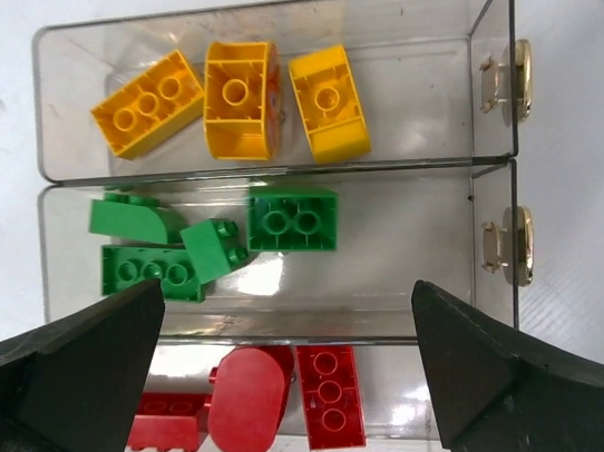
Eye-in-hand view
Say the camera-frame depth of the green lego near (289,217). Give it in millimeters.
238 mm.
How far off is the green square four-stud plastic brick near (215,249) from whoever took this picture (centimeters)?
23.4 cm.
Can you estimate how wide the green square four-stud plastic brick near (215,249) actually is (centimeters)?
3.0 cm.
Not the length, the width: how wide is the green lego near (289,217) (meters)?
0.035 m.
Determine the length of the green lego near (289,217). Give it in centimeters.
4.9 cm.
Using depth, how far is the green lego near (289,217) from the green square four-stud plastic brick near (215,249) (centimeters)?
4.3 cm.
